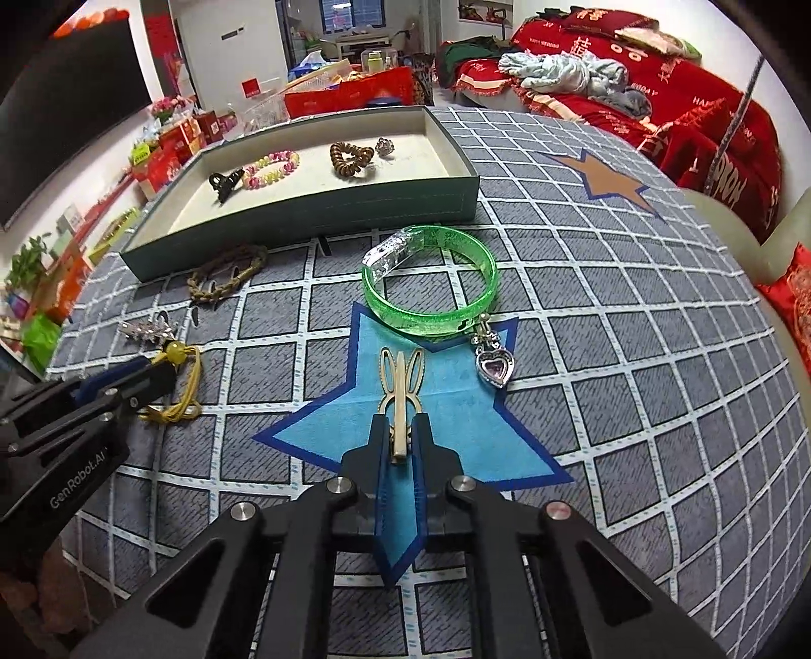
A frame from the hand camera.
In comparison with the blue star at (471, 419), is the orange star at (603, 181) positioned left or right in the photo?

Right.

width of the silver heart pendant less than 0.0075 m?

No.

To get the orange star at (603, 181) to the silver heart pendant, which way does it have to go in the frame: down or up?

Down.

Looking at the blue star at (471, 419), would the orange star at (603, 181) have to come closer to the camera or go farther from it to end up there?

Closer.

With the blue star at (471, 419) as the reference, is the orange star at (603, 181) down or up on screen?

Up.

